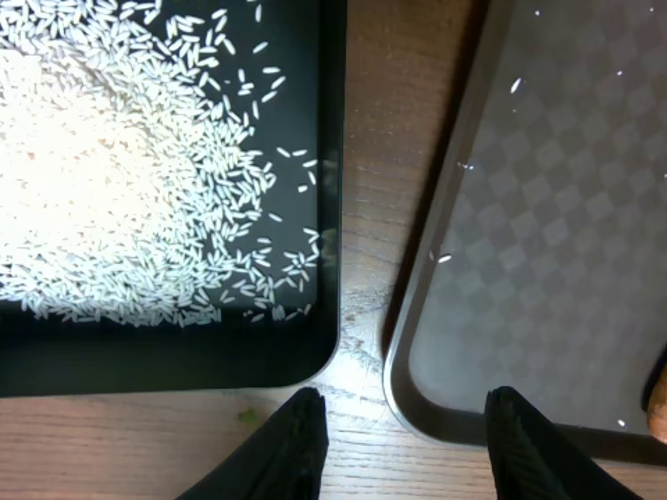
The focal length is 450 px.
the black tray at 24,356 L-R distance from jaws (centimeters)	16.2 to the left
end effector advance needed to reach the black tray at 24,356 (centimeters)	8.2
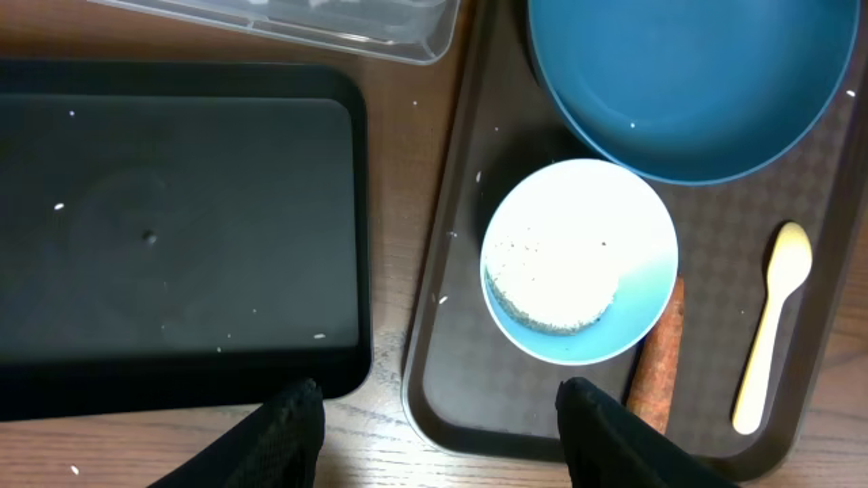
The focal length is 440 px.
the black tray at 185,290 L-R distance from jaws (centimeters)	15.6 to the left
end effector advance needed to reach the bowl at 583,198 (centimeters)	19.4
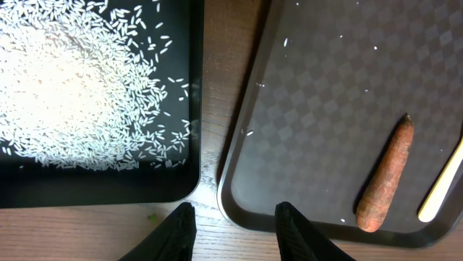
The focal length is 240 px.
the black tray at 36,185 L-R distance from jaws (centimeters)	16.2 to the left
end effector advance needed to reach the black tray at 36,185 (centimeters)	8.2
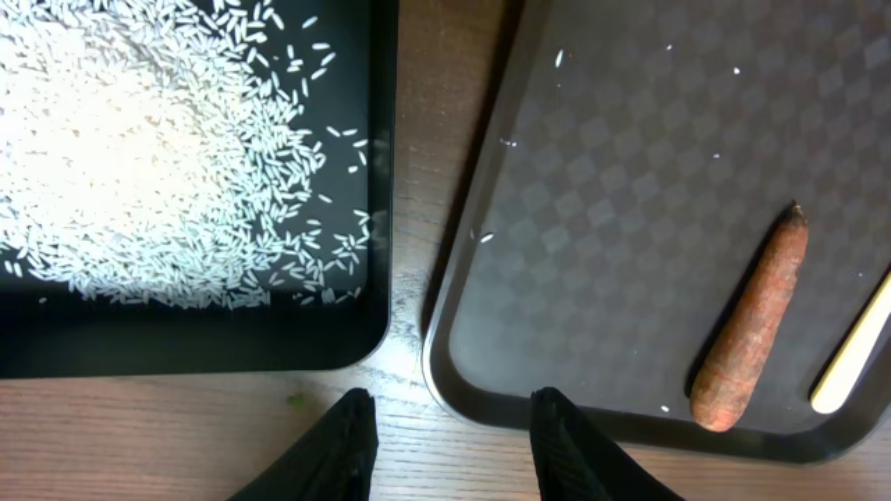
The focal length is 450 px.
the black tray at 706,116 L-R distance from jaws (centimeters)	12.4 to the right
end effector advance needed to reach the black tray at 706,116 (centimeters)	15.1
